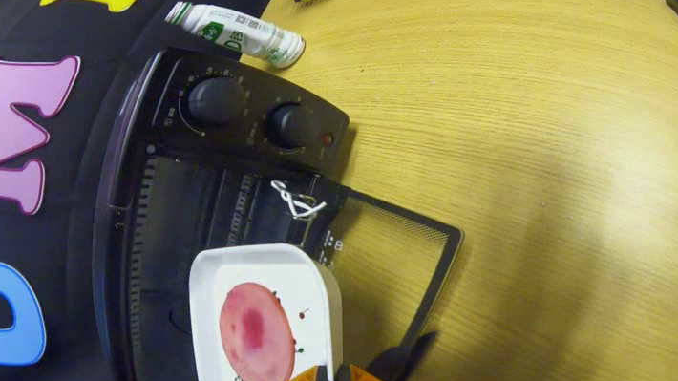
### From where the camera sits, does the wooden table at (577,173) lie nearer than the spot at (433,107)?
yep

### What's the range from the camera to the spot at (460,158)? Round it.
9in

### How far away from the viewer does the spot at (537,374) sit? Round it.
6in

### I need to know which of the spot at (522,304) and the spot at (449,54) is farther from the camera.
the spot at (449,54)

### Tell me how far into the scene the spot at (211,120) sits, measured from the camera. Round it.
7in

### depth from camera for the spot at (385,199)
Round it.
11in

